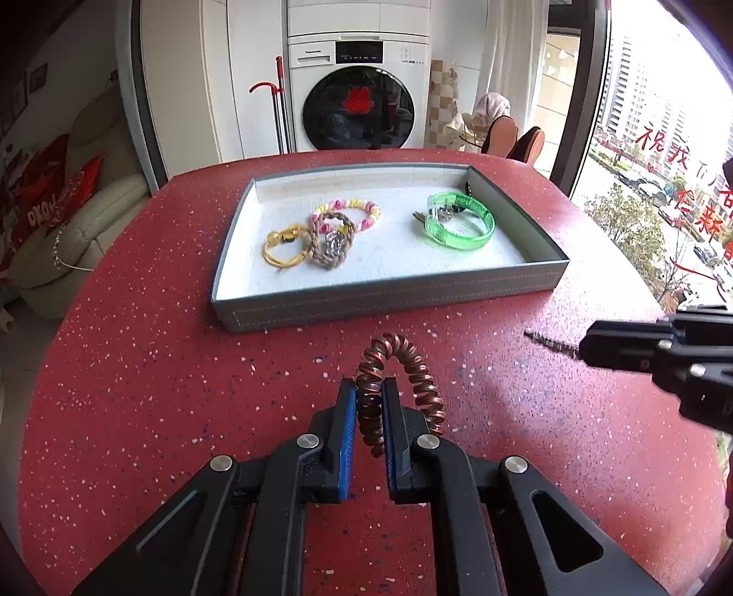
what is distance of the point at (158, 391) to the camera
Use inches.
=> Roughly 6.2 inches.
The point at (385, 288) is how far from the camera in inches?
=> Maybe 7.2 inches.
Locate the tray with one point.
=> (390, 307)
